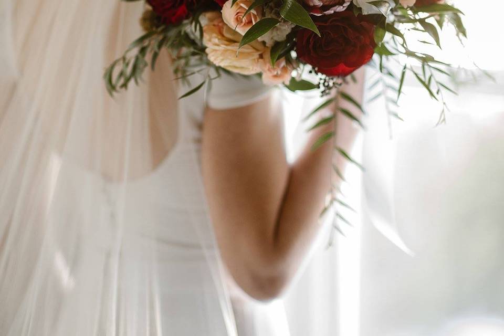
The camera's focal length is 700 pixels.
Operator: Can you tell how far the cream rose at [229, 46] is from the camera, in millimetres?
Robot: 721
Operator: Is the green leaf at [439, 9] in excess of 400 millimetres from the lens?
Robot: yes
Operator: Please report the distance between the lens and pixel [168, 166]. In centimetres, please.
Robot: 94.5
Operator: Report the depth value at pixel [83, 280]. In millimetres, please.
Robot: 833
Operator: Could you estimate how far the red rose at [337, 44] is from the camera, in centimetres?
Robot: 68.6
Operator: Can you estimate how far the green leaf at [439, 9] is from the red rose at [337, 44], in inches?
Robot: 4.5
